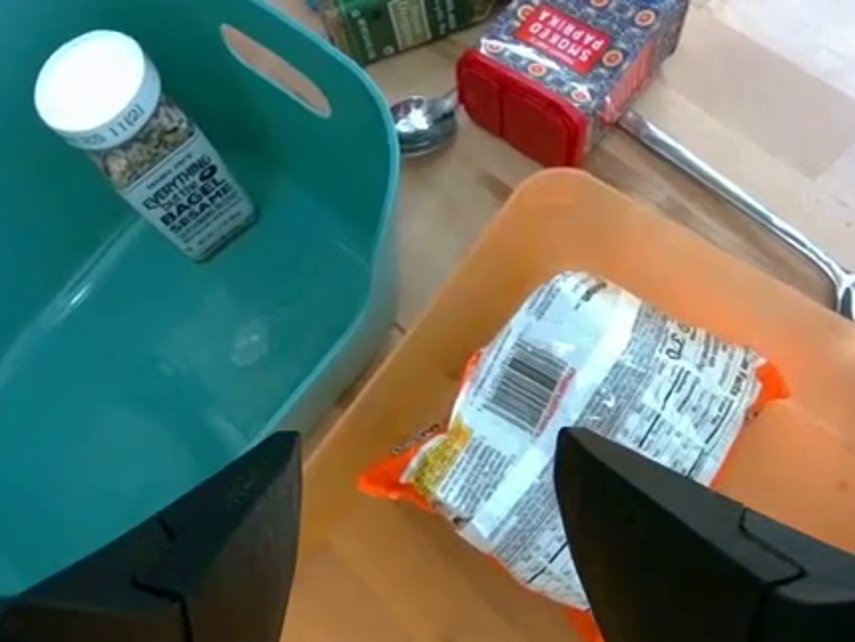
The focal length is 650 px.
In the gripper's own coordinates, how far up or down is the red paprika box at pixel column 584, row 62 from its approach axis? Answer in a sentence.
Go 7.6 centimetres up.

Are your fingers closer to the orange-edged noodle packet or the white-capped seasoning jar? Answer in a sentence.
That would be the orange-edged noodle packet.

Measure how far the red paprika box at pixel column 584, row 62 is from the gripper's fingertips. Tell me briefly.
23.1 centimetres, roughly.

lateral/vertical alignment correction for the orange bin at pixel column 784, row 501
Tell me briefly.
14.8 centimetres right and 8.7 centimetres down, roughly.

